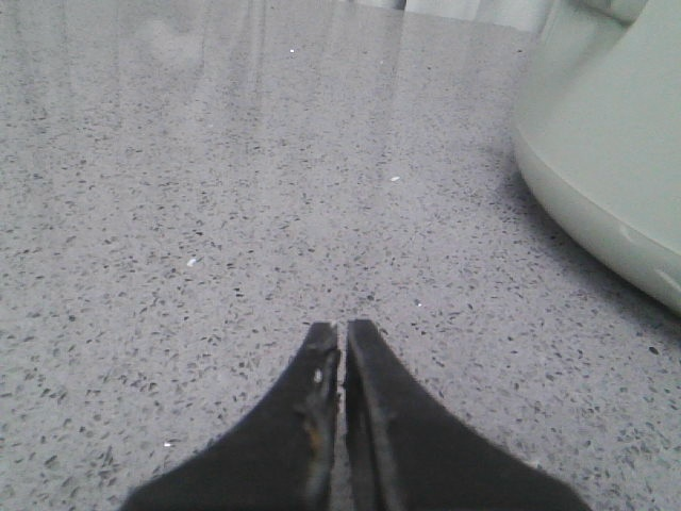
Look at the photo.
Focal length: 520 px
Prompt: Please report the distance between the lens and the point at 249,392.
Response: 6.2 inches

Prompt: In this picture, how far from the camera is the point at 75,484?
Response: 5.1 inches

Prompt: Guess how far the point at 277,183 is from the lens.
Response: 10.1 inches

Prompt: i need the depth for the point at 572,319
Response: 8.0 inches

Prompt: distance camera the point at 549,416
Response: 6.5 inches

